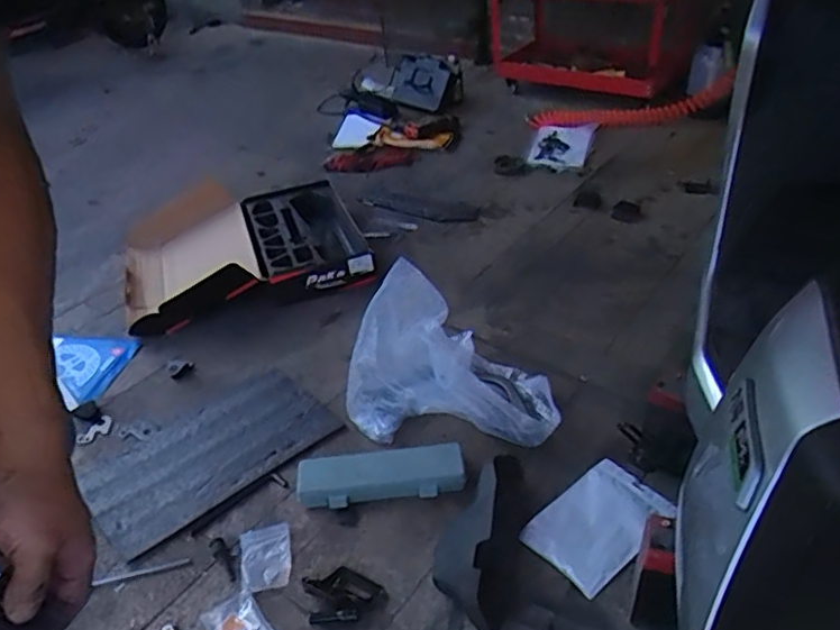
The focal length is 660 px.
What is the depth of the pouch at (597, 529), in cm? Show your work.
Edges: (639, 480), (555, 568)
True span: about 20.1 cm
Apparent span = sqrt((639 - 555)^2 + (568 - 480)^2) = 122 px
Depth = focal length * true span / apparent span = 660 * 20.1 / 122 = 108.7 cm
